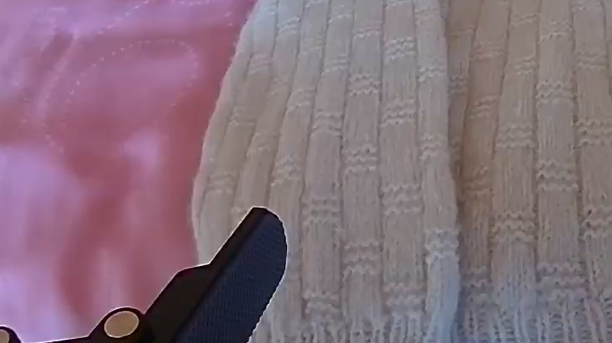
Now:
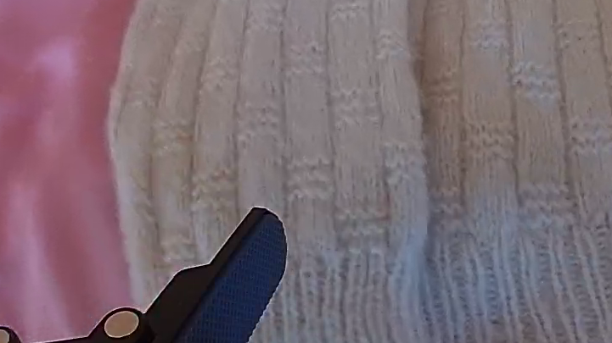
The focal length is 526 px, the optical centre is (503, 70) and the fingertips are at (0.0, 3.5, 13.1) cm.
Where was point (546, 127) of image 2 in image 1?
[563, 214]
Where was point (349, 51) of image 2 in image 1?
[397, 152]
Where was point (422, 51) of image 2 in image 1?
[460, 152]
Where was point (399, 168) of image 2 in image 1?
[435, 250]
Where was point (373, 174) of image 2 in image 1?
[414, 255]
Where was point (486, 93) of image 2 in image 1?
[512, 187]
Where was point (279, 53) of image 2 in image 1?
[338, 154]
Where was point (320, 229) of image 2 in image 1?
[369, 298]
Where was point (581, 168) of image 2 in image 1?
[593, 250]
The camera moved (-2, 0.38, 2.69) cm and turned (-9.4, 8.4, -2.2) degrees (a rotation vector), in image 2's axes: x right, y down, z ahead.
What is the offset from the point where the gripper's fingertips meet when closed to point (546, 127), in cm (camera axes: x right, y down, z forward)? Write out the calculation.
In image 1: (563, 214)
Lens distortion: small
Without the rotation = (563, 214) rotated by (9.4, -8.4, 2.2) degrees = (481, 124)
Disparity in x = 481 − 546 = -65 px
Pixels from centre = 481 − 503 = -22 px
Depth = (focal length × move right − pixels from centre × move ahead) / disparity = (526 × (-2) − (-22) × 2.69) / (-65) = (-1052 − (-59.18)) / (-65) = -992.82 / (-65) = 15.3 cm
Right of the camera = (x − centre x) × depth / focal length = (546 − 503) × 15.3 / 526 = 1.3 cm
Down from the camera = (y − centre y) × depth / focal length = (127 − 70) × 15.3 / 526 = 1.7 cm
Offset = (right, down, depth) − fingertips = (1.3, 1.7, 15.3) − (0.0, 3.5, 13.1) = (1.3, -1.8, 2.2) cm
Between the fingers? no
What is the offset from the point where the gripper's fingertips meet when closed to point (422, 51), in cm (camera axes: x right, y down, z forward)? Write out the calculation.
In image 1: (460, 152)
Lens distortion: small
Without the rotation = (460, 152) rotated by (9.4, -8.4, 2.2) degrees = (380, 63)
Disparity in x = 380 − 422 = -42 px
Pixels from centre = 380 − 503 = -123 px
Depth = (focal length × move right − pixels from centre × move ahead) / disparity = (526 × (-2) − (-123) × 2.69) / (-42) = (-1052 − (-330.87)) / (-42) = -721.13 / (-42) = 17.2 cm
Right of the camera = (x − centre x) × depth / focal length = (422 − 503) × 17.2 / 526 = -2.6 cm
Down from the camera = (y − centre y) × depth / focal length = (51 − 70) × 17.2 / 526 = -0.6 cm
Offset = (right, down, depth) − fingertips = (-2.6, -0.6, 17.2) − (0.0, 3.5, 13.1) = (-2.6, -4.1, 4.1) cm
Between the fingers? no
